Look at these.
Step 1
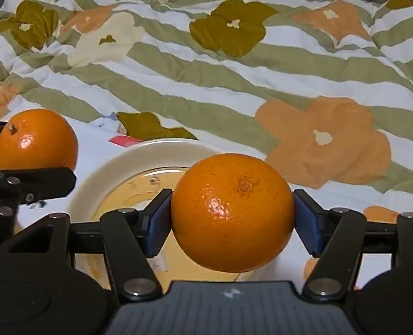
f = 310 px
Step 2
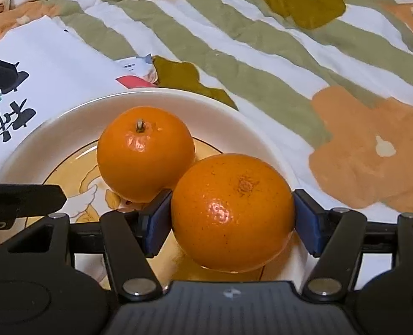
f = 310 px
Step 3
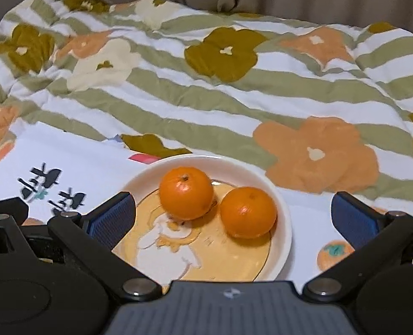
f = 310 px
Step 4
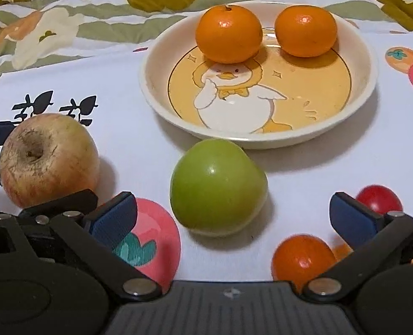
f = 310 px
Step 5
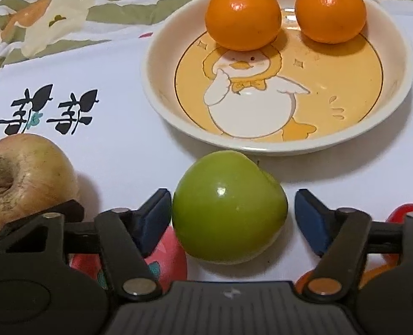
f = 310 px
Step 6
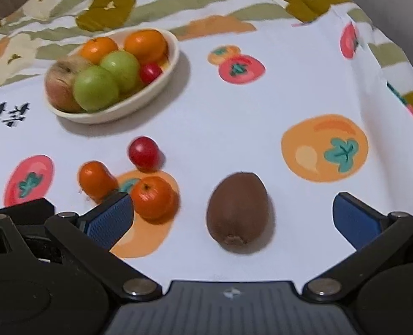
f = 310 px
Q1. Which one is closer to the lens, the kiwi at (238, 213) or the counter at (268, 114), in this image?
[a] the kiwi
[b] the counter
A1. a

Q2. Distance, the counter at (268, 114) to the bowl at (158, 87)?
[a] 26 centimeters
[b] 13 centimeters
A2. b

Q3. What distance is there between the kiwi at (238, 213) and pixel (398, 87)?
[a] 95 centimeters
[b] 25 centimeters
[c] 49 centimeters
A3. c

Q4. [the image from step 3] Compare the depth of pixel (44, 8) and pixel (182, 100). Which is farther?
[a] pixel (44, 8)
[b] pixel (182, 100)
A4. a

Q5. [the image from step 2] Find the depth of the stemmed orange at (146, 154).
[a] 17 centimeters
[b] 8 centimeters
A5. a

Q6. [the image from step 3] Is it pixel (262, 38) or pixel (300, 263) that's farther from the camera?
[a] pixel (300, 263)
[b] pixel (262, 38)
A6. b

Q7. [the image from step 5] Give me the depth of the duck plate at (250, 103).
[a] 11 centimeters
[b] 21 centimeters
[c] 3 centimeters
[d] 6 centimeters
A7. b

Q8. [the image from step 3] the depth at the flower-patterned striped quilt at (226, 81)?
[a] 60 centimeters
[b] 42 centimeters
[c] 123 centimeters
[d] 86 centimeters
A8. d

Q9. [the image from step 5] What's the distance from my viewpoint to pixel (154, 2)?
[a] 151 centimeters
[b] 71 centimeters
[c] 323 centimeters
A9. b

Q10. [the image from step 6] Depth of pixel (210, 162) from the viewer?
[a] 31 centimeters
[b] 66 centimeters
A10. a

